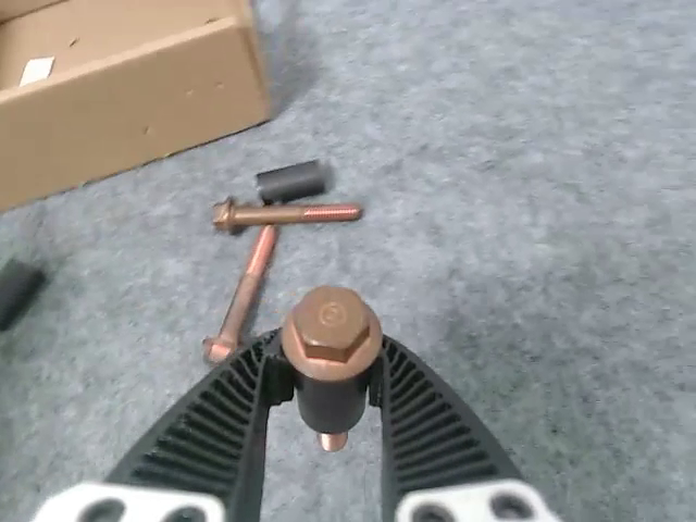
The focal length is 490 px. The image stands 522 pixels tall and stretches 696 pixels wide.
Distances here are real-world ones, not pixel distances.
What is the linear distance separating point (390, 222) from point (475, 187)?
0.163 ft

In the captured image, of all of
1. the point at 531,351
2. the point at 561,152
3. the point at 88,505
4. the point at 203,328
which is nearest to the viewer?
the point at 88,505

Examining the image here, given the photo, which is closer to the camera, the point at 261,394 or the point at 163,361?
the point at 261,394

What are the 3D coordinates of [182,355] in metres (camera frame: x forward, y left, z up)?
(0.236, 0.085, -0.045)

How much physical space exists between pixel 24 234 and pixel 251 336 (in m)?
0.152

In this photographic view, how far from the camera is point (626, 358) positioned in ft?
0.708

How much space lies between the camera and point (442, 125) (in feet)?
0.932

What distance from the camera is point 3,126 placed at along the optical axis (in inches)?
9.48

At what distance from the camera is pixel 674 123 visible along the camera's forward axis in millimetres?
270

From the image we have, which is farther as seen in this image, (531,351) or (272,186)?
(272,186)

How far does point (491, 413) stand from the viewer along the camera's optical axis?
211mm

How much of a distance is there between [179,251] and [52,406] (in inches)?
3.67

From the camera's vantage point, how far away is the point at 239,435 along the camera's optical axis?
0.093 meters

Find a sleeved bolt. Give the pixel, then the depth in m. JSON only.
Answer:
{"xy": [332, 326], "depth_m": 0.108}

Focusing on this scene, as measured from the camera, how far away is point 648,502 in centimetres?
19.0

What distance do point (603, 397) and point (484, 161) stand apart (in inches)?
5.22

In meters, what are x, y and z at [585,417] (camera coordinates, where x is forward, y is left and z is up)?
(0.207, -0.095, -0.065)

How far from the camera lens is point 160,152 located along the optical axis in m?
0.288
